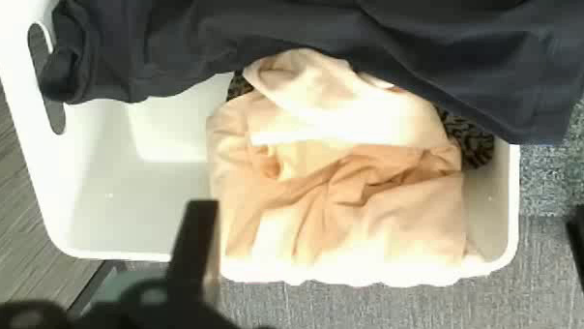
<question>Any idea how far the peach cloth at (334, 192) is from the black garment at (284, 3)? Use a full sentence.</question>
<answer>The direct distance between the peach cloth at (334, 192) and the black garment at (284, 3) works out to 15.8 cm.</answer>
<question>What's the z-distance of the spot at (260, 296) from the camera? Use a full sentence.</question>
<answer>The spot at (260, 296) is at a depth of 172.0 cm.</answer>
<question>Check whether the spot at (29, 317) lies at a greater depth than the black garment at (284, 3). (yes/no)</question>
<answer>No.</answer>
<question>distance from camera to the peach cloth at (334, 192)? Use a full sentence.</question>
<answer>The peach cloth at (334, 192) appears at a camera distance of 58.3 cm.</answer>
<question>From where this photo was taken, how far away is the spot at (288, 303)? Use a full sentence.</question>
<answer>The spot at (288, 303) sits 171.2 cm from the camera.</answer>
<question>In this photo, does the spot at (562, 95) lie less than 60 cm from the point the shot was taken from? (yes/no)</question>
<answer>Yes.</answer>
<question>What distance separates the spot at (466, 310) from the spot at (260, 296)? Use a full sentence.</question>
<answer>The vector from the spot at (466, 310) to the spot at (260, 296) has a length of 47.7 cm.</answer>
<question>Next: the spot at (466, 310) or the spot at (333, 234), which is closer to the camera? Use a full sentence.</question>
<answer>Depth-wise, of the spot at (466, 310) and the spot at (333, 234), the nearer is the spot at (333, 234).</answer>
